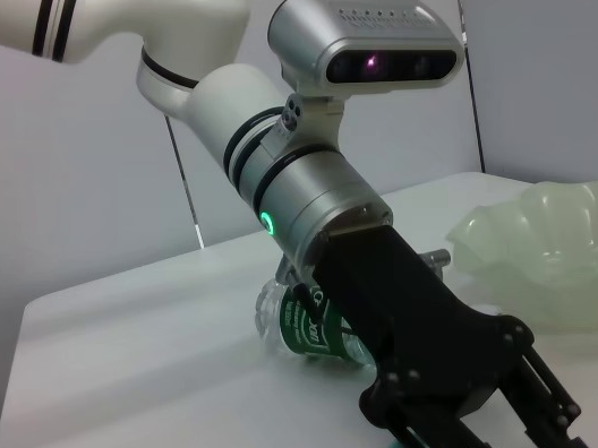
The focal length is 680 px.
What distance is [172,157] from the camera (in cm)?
84.7

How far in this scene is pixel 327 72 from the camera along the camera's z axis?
0.31m

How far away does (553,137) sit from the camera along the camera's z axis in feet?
2.60

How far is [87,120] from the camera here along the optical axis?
809 mm

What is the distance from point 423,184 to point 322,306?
0.51 metres

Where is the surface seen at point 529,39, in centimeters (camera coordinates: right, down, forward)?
(26.3, -21.1, 78.4)

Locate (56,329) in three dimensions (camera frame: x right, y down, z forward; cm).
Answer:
(-24.1, 10.5, 69.0)

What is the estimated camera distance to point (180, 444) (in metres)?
0.44

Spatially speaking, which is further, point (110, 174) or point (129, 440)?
point (110, 174)

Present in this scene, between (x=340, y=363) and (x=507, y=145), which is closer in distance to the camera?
(x=340, y=363)

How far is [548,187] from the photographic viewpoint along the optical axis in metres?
0.59

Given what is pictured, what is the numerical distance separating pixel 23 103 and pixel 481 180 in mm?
565

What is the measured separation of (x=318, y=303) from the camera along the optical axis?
1.531ft

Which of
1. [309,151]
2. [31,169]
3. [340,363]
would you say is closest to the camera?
[309,151]

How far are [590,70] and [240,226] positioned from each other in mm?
449

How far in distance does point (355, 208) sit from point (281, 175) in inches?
1.76

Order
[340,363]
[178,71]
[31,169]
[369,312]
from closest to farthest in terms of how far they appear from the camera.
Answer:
[369,312], [178,71], [340,363], [31,169]

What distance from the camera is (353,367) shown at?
48.2 centimetres

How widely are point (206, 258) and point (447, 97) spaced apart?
1.277 ft

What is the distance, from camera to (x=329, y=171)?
0.36 meters

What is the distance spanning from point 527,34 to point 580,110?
0.12m

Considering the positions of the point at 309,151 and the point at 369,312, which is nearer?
the point at 369,312

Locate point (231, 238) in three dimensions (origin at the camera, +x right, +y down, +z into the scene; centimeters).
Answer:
(-8.8, 1.8, 89.3)
